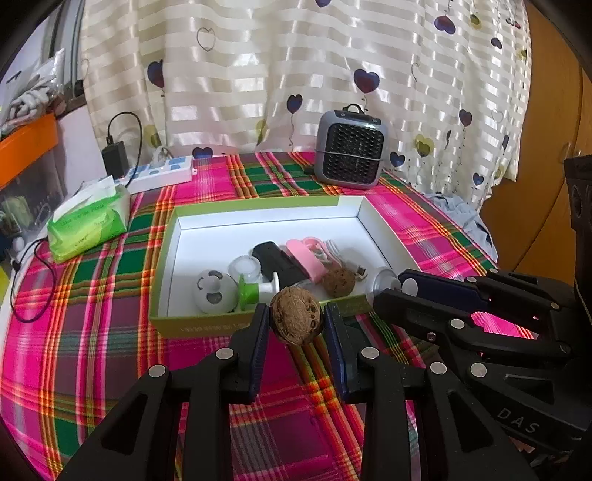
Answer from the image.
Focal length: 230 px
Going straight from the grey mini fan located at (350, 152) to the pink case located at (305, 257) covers 0.22 m.
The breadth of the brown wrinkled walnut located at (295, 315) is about 0.03 m.
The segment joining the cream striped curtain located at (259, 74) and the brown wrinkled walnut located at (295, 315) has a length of 0.46 m.
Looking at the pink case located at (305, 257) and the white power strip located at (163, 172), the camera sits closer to the pink case.
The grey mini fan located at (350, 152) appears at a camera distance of 0.34 m.
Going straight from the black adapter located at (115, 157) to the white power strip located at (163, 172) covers 0.10 m.
